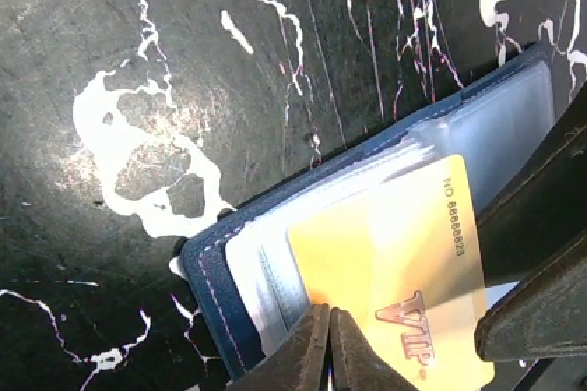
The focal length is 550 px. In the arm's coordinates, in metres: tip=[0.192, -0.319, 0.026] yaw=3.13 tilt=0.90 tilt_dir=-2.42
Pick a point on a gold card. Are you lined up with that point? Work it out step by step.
Gold card: pixel (390, 256)
Going straight down, the gripper lands at: (328, 319)
Error right in the image ≈ 0.019 m
Error up in the image ≈ 0.015 m
Image right, in the arm's axes = (cos(yaw), sin(yaw)) = (cos(3.13), sin(3.13)) = (-1.000, 0.012)
Image up, in the arm's axes = (-sin(yaw), cos(yaw)) = (-0.012, -1.000)
Move = error right * image right + error up * image up = 0.019 * (-1.000, 0.012) + 0.015 * (-0.012, -1.000) = (-0.019, -0.015) m
New position = tip + move = (0.192, -0.319) + (-0.019, -0.015) = (0.173, -0.334) m
Distance to move = sqrt((-0.019)^2 + (-0.015)^2) = 0.024 m
Lined up (within 0.02 m)? 0.024 >= 0.02, so no
